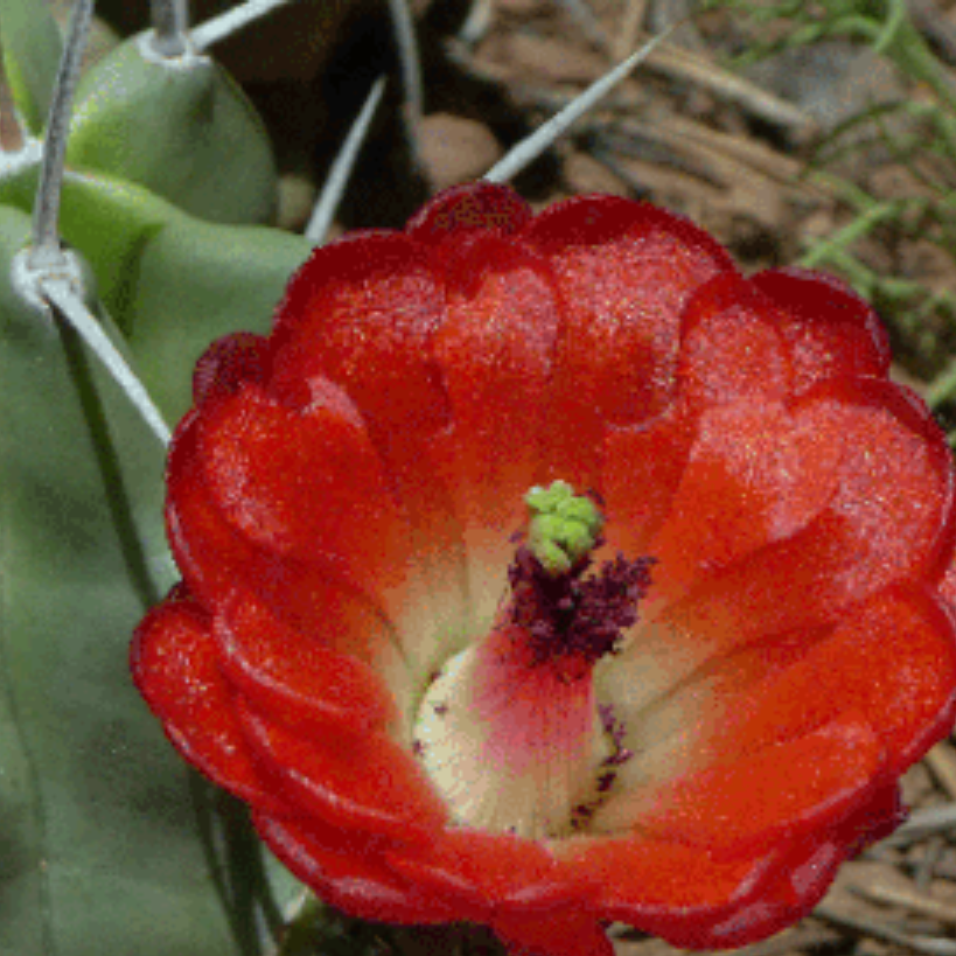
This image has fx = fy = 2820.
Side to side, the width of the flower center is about 1.1 cm.
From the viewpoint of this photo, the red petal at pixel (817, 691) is 15.5 cm away.
